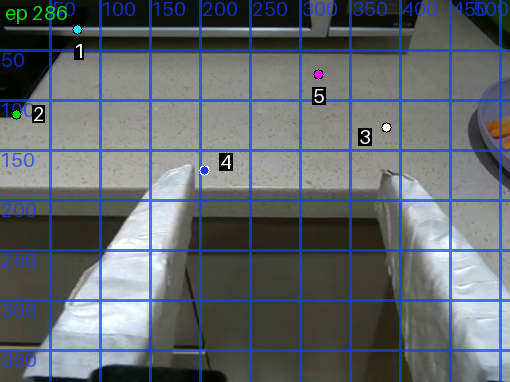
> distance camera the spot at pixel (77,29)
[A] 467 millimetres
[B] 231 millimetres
[A]
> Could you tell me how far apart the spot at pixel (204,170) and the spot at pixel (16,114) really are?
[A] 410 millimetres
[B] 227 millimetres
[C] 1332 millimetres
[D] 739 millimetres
[B]
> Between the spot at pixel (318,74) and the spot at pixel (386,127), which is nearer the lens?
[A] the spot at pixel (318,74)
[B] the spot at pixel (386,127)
[B]
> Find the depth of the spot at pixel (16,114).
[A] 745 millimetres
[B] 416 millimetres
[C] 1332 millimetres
[B]
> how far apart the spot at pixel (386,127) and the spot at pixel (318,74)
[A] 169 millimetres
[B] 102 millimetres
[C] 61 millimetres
[B]
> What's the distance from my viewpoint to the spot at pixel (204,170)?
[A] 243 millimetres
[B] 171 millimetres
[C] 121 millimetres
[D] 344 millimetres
[D]
